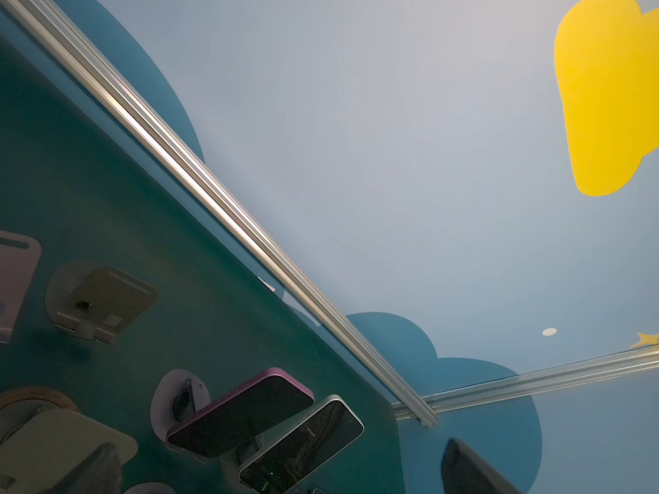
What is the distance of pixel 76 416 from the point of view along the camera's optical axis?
0.16 metres

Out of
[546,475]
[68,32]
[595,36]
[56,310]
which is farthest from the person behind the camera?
[546,475]

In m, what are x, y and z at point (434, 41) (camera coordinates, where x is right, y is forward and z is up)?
(0.107, 0.380, 0.202)

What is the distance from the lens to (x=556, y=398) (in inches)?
31.23

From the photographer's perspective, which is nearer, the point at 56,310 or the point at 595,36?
the point at 56,310

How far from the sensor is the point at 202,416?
274mm

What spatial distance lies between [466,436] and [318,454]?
2.062 ft

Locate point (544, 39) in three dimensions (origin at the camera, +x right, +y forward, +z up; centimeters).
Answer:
(21.5, 38.5, 19.7)

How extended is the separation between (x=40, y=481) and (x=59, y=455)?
2.9 centimetres

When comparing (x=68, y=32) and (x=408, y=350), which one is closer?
(x=68, y=32)

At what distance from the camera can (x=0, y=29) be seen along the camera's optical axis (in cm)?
33.7

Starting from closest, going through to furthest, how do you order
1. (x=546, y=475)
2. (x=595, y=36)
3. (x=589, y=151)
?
(x=595, y=36)
(x=589, y=151)
(x=546, y=475)

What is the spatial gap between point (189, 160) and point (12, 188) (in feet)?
0.62

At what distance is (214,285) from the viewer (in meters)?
0.48

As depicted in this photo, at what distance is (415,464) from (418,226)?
2.076 ft

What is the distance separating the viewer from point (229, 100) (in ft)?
1.33

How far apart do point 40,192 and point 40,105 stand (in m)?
0.12

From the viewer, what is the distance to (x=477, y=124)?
17.27 inches

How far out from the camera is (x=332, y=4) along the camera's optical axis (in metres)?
0.35

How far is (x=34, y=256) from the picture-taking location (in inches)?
8.11

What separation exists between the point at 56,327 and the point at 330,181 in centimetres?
37.2

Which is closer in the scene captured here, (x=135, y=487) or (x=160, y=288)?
(x=135, y=487)

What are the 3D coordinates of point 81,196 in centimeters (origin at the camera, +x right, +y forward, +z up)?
(-29.5, 34.4, 5.6)
